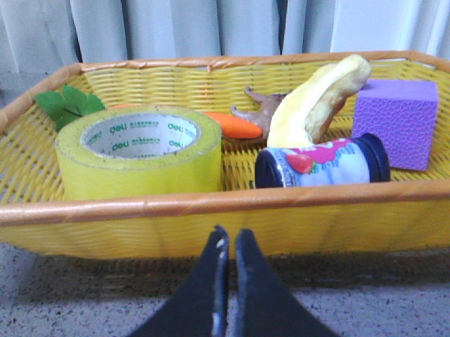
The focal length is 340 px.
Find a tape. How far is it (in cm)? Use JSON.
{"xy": [157, 149], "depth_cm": 29.1}
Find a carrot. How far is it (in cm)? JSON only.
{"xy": [236, 128], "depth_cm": 32.5}
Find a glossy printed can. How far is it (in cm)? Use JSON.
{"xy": [342, 161], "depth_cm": 22.0}
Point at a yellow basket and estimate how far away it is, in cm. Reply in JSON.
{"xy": [401, 214], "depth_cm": 16.2}
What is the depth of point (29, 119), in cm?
26.8
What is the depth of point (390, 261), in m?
0.21
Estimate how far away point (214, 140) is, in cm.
23.6
